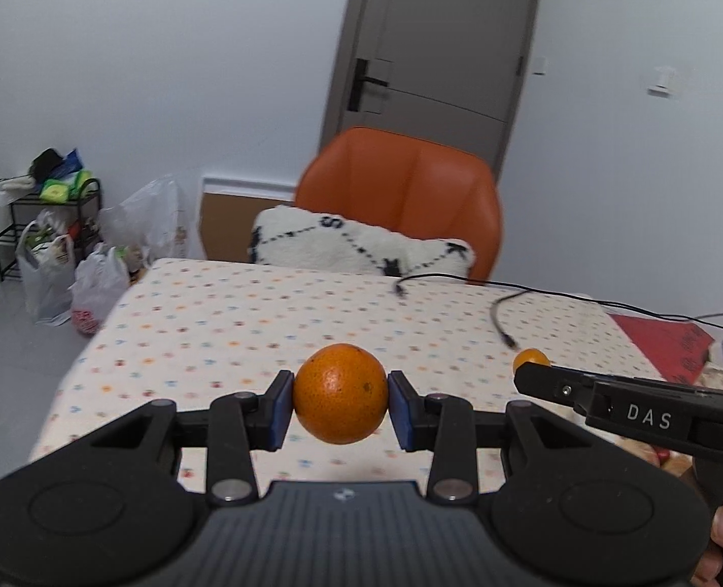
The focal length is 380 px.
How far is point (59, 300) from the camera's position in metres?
1.179

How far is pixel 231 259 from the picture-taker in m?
1.570

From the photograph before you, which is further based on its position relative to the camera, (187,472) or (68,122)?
(68,122)

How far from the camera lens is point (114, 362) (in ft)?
0.873

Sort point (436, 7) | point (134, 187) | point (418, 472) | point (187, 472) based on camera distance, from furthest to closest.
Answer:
point (134, 187) > point (436, 7) > point (418, 472) > point (187, 472)

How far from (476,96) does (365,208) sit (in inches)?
42.95

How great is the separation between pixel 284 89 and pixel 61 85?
107.5cm

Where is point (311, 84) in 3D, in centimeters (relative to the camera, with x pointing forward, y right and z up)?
(139.6, -19.9, 86.9)

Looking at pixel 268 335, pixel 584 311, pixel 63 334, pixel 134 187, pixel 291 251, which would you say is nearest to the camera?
pixel 268 335

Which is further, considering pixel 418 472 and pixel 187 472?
pixel 418 472

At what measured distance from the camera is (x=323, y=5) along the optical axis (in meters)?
1.216

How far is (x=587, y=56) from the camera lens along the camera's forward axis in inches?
41.94

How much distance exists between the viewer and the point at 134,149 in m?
1.363

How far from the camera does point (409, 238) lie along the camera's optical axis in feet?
2.687

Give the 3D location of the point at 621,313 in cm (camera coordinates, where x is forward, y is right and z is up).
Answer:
(59.7, 49.7, -3.9)

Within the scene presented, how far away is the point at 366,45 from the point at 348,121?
13.63 inches

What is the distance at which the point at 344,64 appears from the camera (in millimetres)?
1361

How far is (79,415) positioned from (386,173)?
0.793 meters

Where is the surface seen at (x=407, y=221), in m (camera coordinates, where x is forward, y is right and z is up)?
(0.887, 0.109, 0.170)

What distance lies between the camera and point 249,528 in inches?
1.90

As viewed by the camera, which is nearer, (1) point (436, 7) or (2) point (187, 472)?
(2) point (187, 472)

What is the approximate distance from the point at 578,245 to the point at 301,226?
101.1 centimetres

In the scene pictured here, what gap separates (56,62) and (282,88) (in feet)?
3.676
